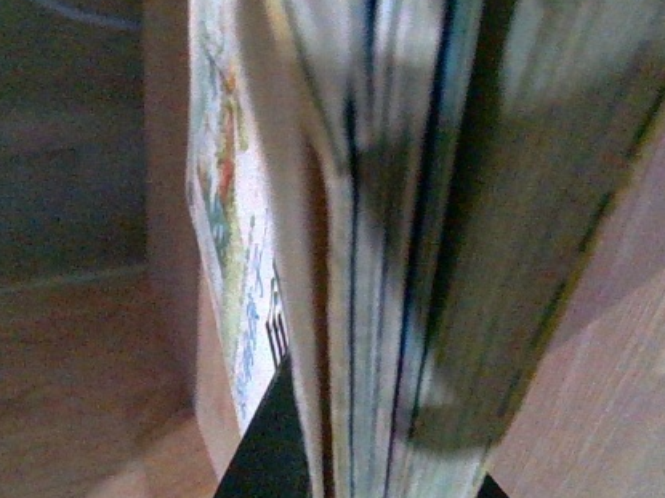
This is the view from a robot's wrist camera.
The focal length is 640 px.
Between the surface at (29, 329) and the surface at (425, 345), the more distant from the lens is the surface at (29, 329).
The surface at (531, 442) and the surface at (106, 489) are 23.6 cm apart.
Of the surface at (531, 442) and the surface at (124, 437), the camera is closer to the surface at (531, 442).
